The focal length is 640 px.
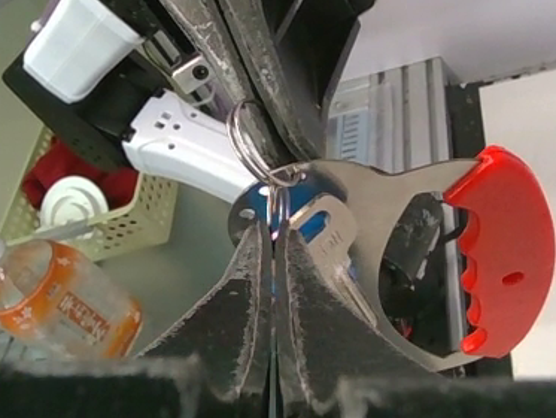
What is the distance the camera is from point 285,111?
0.503 feet

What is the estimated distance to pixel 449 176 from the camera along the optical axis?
15.9 centimetres

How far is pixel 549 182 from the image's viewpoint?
60.1 cm

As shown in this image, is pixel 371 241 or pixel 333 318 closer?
pixel 333 318

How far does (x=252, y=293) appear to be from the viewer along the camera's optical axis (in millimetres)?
102

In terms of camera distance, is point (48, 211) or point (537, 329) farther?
point (48, 211)

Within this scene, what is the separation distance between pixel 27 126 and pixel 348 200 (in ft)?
3.766

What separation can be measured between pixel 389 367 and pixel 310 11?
0.146 meters

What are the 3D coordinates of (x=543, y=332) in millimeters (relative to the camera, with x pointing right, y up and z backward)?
(215, -99, -525)

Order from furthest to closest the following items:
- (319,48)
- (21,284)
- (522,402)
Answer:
(21,284), (319,48), (522,402)

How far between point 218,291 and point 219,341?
0.063ft

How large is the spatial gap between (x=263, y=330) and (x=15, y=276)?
0.568m

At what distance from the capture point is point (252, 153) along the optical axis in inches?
6.35

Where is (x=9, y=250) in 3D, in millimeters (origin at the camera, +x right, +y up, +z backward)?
(-257, -39, -619)

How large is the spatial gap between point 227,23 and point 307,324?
0.321ft

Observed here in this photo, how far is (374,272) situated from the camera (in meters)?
0.157

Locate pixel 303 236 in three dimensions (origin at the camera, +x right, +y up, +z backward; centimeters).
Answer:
(0.6, -0.6, -14.4)

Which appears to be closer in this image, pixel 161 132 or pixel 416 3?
pixel 161 132

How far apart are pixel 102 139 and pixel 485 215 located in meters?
0.427

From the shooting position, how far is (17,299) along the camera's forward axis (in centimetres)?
59.4

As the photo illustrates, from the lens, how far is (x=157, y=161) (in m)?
0.536

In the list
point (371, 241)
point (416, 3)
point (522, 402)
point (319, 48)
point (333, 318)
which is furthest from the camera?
point (416, 3)

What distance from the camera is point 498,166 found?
0.517ft
